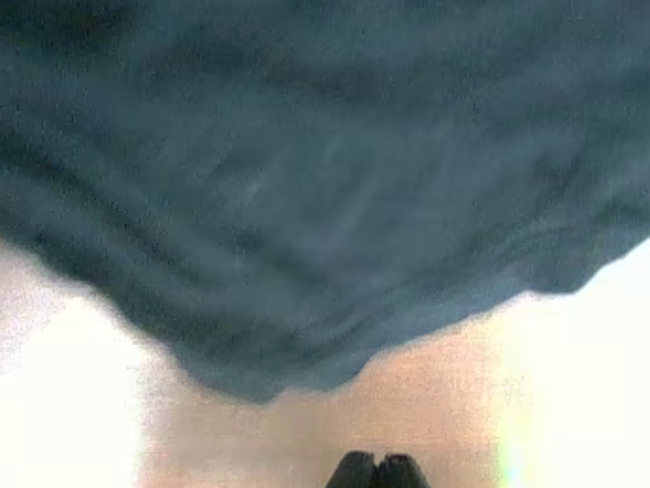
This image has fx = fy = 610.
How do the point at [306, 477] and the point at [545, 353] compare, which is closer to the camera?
The point at [545, 353]
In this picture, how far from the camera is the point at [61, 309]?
0.182 m
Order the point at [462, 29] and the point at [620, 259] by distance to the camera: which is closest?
The point at [462, 29]
